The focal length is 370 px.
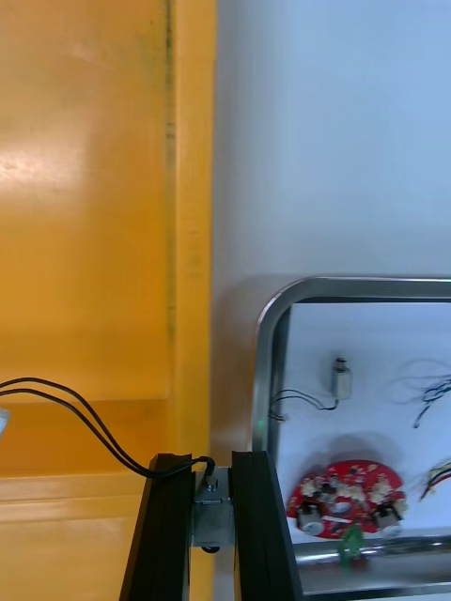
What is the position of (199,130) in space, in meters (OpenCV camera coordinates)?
(-0.007, -0.068, 0.157)

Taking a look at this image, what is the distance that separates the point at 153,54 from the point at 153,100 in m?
0.024

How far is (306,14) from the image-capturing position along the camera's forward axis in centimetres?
21.0

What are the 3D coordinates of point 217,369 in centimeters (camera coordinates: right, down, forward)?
(0.1, 5.4, 25.8)

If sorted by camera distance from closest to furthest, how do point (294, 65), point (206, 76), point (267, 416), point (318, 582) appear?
point (206, 76) → point (294, 65) → point (267, 416) → point (318, 582)

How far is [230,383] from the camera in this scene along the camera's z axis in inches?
10.29

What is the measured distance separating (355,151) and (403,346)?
0.141 meters

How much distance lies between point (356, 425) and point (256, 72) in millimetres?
253

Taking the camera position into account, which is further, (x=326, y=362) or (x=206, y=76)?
(x=326, y=362)

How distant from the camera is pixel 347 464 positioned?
0.886 feet

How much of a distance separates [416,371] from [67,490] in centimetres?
24.5

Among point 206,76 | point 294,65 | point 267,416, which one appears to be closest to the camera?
point 206,76

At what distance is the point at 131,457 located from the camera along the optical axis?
0.205m

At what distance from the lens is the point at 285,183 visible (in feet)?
0.761

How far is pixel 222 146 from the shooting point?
223 mm

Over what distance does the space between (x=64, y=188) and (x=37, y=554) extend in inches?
10.77

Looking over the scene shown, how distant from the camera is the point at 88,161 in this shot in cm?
21.6

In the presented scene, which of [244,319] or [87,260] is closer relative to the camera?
[87,260]

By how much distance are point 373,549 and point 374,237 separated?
0.261m

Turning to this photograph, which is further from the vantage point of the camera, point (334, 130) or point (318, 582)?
point (318, 582)

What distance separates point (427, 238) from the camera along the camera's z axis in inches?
9.82

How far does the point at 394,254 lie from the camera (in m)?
0.250

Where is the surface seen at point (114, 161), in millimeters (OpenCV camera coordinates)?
(-61, -77, 218)
